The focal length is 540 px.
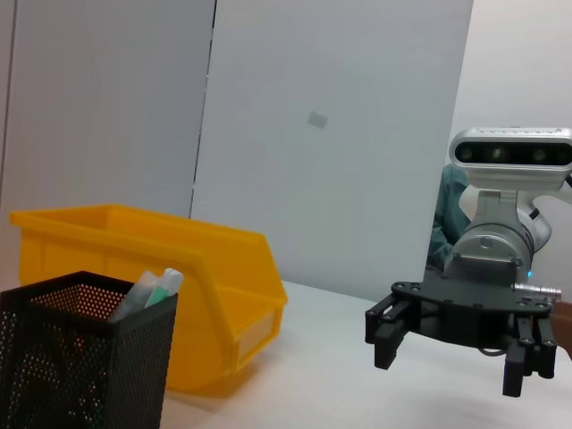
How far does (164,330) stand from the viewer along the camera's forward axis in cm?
33.1

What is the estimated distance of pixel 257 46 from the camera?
89.2 cm

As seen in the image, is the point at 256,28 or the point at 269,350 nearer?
the point at 269,350

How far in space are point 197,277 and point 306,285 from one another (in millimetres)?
505

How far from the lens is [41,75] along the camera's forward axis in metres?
0.579

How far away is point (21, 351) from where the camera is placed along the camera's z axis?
29.3cm

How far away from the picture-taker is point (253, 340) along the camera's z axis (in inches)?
18.55

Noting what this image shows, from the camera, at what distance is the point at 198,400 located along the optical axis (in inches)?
17.34

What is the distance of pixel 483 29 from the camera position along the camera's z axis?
82.12 inches

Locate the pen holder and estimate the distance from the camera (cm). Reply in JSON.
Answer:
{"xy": [80, 366], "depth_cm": 28.4}

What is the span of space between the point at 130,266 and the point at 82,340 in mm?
162

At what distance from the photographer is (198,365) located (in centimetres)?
43.2

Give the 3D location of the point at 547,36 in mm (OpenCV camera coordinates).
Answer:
(991, -671, 2036)

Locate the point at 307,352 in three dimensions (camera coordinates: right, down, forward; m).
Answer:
(0.029, 0.145, 0.581)

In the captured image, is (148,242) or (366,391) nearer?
(148,242)

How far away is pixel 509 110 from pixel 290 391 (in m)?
1.905

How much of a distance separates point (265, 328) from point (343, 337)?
0.174 meters

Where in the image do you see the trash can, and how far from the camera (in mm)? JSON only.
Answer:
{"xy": [214, 294], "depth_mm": 417}

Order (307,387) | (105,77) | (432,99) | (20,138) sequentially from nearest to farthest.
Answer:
(307,387)
(20,138)
(105,77)
(432,99)
